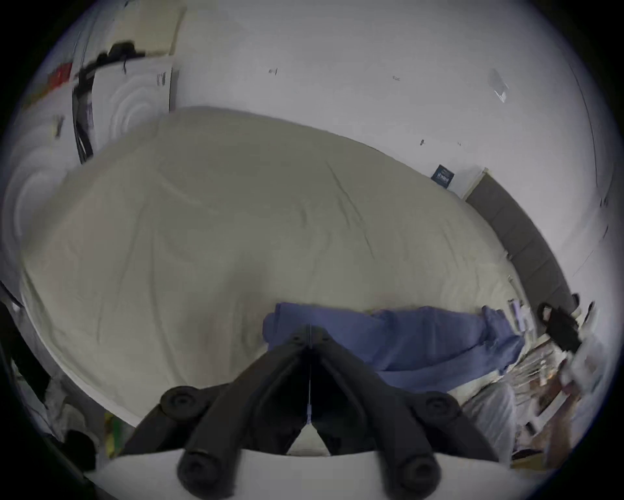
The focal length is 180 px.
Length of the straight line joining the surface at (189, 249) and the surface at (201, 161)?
About 25.8 cm, straight-line.
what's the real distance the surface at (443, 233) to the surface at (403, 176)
About 37.5 cm, straight-line.
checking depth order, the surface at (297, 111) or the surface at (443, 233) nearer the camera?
The surface at (443, 233) sits closer.
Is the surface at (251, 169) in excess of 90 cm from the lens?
No.
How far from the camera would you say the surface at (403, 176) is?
73.2 cm or so.
